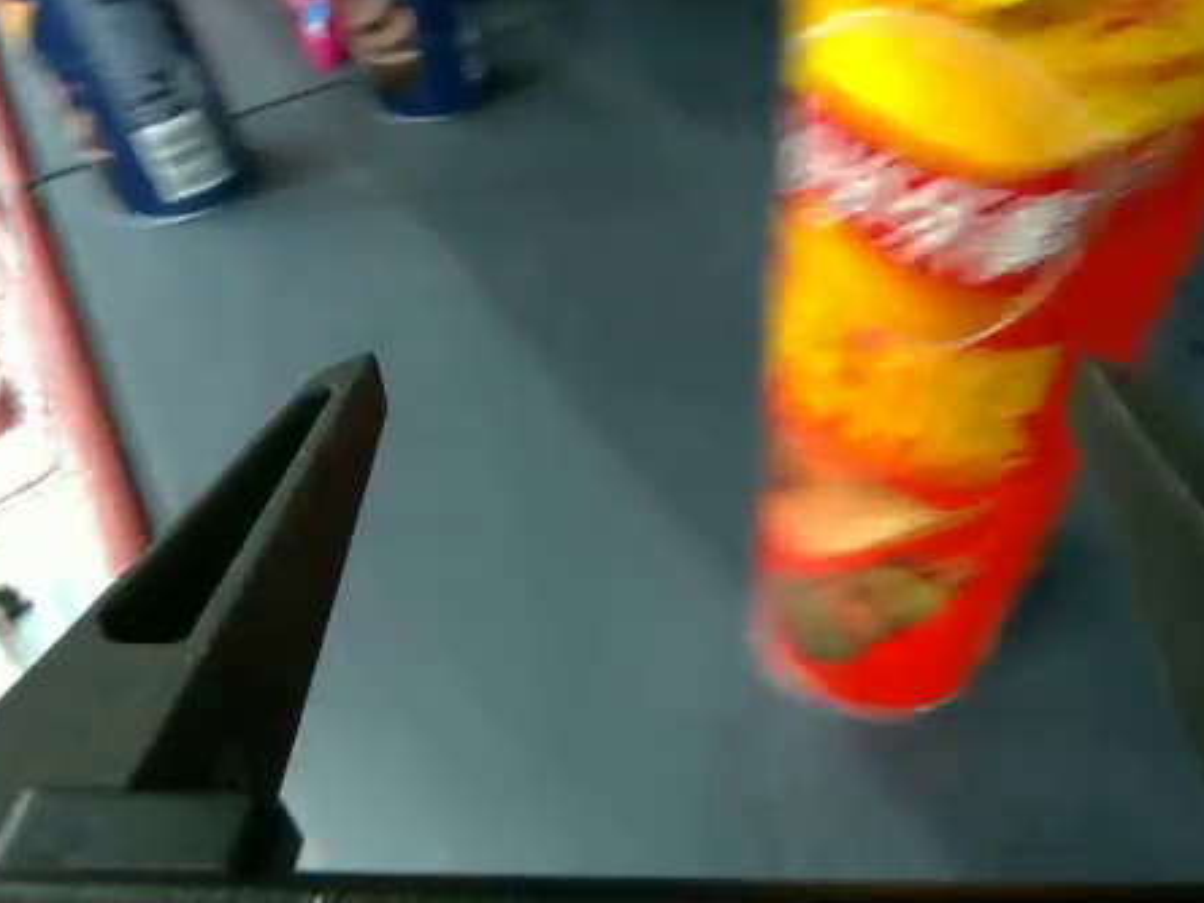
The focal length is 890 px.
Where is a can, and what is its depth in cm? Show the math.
Position in the image: (109, 36)
Edge pixels: (63, 88), (180, 19)
Size in pixels = sqrt((180 - 63)^2 + (88 - 19)^2) = 136 px
True size ≈ 5.2 cm
Depth = focal length * true size / size in pixels = 890 * 5.2 / 136 = 34.0 cm
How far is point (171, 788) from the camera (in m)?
0.070
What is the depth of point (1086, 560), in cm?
26.8
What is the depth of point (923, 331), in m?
0.141
